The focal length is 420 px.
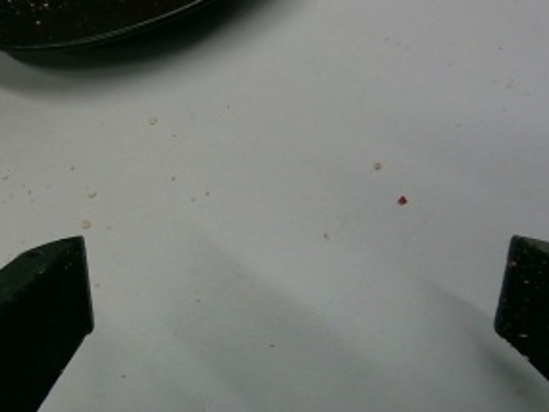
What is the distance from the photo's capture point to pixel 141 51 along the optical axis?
19.8 centimetres

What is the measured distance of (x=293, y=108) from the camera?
161 mm

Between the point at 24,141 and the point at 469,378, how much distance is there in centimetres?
18.4

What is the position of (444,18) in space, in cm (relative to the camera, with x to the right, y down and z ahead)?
(7.1, -7.9, 17.9)

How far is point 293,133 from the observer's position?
15.4cm

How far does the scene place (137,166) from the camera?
0.156 m

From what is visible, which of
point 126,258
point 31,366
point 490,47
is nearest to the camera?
point 31,366

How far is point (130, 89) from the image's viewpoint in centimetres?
18.3

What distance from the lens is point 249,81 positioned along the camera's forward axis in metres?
0.174

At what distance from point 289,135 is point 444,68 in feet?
0.212

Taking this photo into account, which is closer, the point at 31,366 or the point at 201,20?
the point at 31,366

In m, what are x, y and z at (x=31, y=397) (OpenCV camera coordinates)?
(-0.040, 0.031, 0.065)

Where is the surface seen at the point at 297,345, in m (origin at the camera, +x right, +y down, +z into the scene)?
(0.006, 0.037, 0.111)

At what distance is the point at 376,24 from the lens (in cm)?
18.4

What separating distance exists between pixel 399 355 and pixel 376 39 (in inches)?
5.08

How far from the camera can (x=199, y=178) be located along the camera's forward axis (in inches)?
5.86

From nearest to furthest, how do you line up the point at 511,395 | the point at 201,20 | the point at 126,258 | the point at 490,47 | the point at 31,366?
the point at 31,366
the point at 511,395
the point at 126,258
the point at 490,47
the point at 201,20

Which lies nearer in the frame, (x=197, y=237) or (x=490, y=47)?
(x=197, y=237)

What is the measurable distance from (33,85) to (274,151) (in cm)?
13.1

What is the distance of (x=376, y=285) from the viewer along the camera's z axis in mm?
118

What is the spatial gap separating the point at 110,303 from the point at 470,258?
0.106m

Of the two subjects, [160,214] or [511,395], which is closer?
[511,395]

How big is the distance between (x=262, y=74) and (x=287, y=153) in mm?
46
